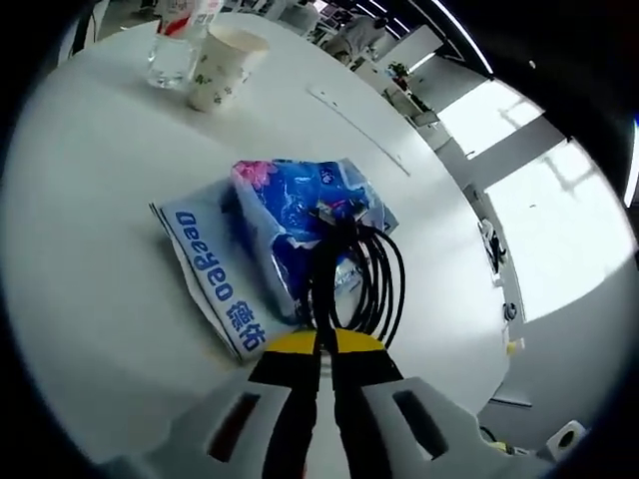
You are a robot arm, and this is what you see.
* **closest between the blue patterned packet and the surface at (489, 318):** the blue patterned packet
